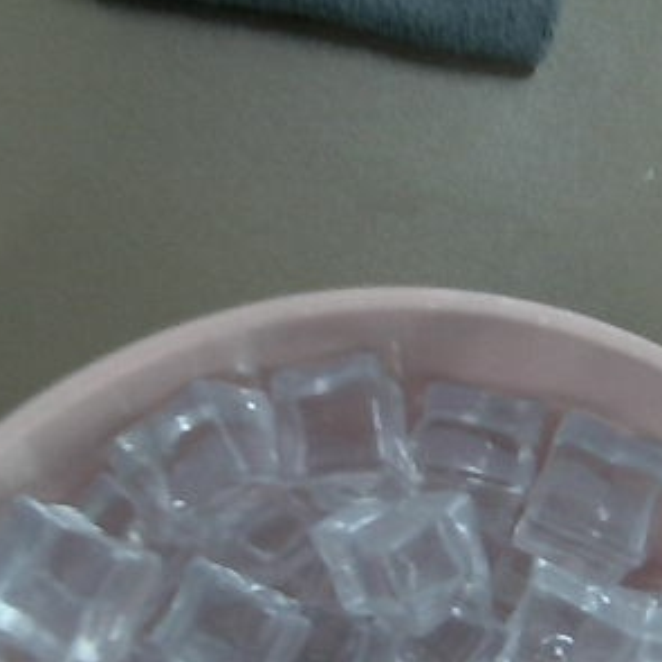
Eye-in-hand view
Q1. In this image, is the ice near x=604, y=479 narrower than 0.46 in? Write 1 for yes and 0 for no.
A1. 0

